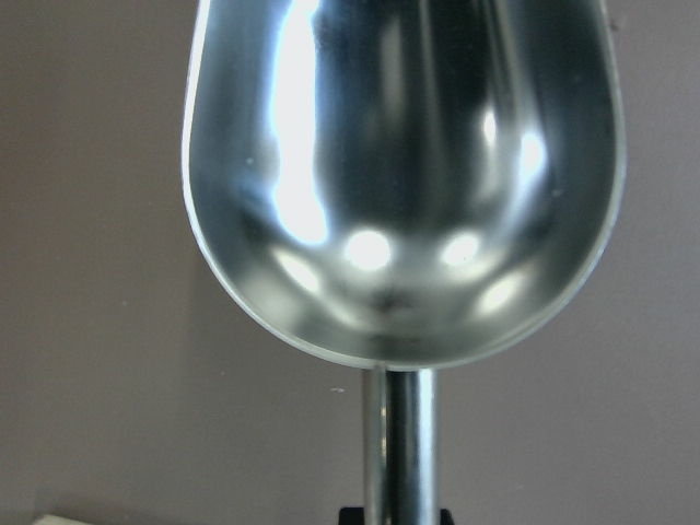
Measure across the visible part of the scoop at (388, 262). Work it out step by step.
Actual size ~ 8.8 cm
Endpoints: (208, 262), (595, 262)
Size in the image = 595 - 208 = 387 px
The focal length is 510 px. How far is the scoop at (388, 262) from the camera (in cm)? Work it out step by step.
Depth = focal length * actual size / size in the image = 510 * 8.8 / 387 = 11.6 cm
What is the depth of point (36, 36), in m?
0.21
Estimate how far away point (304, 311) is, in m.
0.12
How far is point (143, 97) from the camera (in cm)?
21.7
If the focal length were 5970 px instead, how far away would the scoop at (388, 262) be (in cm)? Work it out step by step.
Depth = focal length * actual size / size in the image = 5970 * 8.8 / 387 = 135.8 cm
